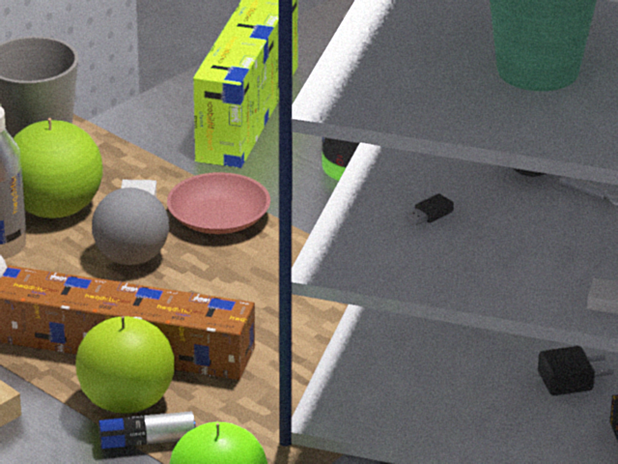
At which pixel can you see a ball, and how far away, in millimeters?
[129, 225], 2029 millimeters

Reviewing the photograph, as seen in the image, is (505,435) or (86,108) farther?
(86,108)

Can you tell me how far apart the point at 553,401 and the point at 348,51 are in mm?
320

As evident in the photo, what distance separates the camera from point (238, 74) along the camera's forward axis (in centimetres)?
216.2

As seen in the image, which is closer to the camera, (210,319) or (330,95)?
(330,95)

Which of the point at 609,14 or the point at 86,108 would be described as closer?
the point at 609,14

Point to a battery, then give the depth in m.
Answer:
(145, 429), 1.860 m

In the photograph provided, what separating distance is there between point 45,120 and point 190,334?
31.9 cm

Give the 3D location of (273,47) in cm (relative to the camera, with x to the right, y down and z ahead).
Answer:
(-3.2, -16.4, 224.4)

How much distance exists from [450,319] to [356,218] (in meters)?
0.13

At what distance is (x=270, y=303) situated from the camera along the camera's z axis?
6.646ft

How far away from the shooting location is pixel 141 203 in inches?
80.19

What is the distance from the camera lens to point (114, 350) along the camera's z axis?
1.86 meters

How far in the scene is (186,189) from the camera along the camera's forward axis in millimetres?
2142

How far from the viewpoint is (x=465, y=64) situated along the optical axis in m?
1.78

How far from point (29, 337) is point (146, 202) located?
15.5 cm

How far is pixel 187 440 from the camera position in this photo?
1.78 metres

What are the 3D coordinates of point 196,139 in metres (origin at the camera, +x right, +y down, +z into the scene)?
(-0.098, -0.081, 2.193)

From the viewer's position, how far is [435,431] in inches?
73.61
